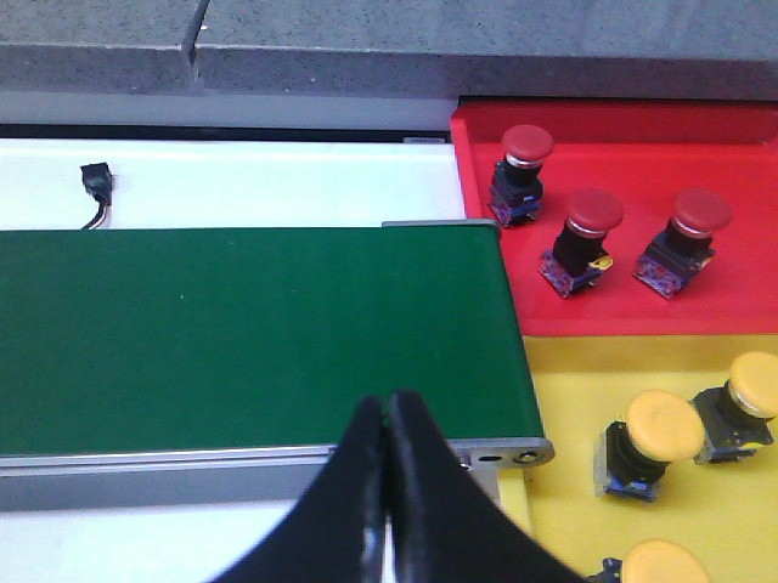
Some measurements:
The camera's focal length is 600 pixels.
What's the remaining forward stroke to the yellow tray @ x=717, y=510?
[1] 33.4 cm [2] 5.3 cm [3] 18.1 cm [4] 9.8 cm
3
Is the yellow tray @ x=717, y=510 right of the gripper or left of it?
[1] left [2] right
2
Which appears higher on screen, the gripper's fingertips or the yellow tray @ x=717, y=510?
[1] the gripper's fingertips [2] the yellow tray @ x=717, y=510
1
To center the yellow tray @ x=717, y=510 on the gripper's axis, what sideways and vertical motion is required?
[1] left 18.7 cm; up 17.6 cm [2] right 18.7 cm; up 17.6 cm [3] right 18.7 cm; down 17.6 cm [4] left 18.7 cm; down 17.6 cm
3
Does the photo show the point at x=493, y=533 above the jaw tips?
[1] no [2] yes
1
